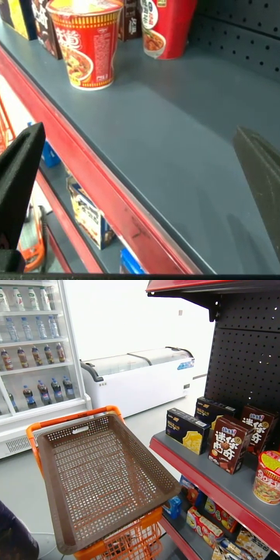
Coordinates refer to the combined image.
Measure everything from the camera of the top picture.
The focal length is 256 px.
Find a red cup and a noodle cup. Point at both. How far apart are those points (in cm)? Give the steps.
Red cup: at (166, 28), depth ≈ 41.2 cm
Noodle cup: at (86, 43), depth ≈ 32.7 cm
Gap across the image ≈ 13.0 cm
Depth gap = 41.2 − 32.7 = 8.5 cm
Total distance = √(gap across the image² + depth gap²) = √(13.0² + 8.5²) = 15.5 cm
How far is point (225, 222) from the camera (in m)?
0.233
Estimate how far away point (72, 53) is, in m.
0.342
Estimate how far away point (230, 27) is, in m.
0.422
